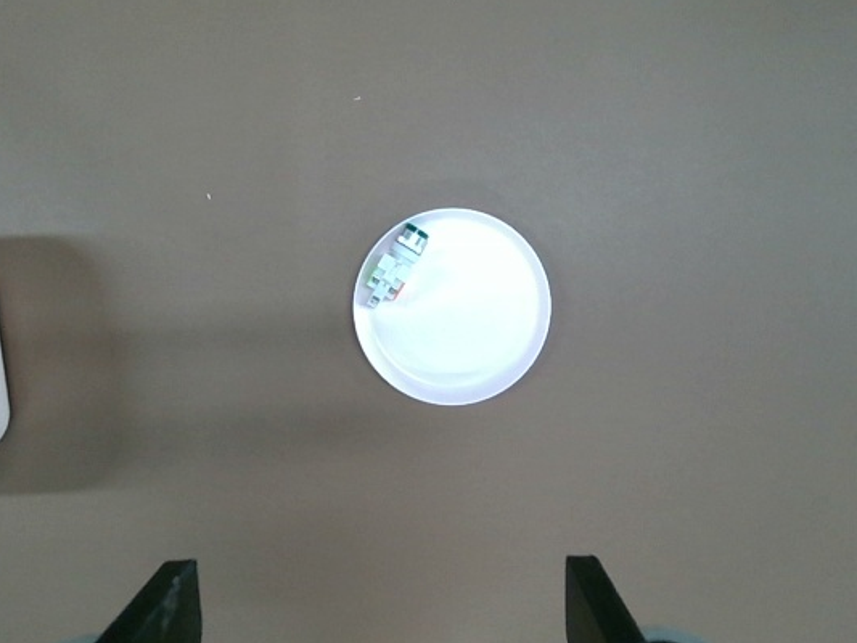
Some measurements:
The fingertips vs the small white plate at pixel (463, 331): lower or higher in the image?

lower

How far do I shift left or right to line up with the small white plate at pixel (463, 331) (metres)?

0.054 to the right

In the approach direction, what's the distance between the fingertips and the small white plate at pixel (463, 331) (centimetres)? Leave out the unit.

43.9

